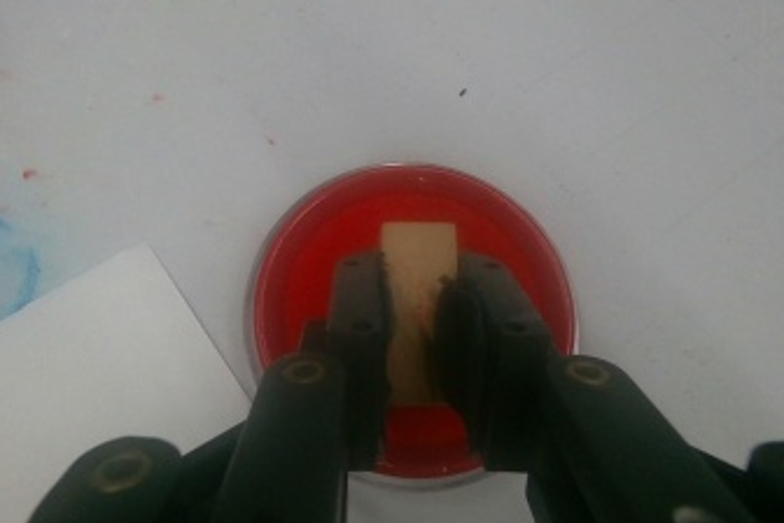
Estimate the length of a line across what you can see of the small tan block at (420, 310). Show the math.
True span ~ 3.4 cm
Opposite edges: (420, 222), (420, 405)
Span in pixels = 405 - 222 = 183 px
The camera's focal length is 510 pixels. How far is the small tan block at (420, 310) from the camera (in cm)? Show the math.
Distance = focal length * true span / span in pixels = 510 * 3.4 / 183 = 9.5 cm
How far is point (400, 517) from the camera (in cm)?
11.9
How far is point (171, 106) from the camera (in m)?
0.150
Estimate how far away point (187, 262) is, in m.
0.136
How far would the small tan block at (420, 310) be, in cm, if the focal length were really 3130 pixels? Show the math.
Distance = focal length * true span / span in pixels = 3130 * 3.4 / 183 = 58.2 cm
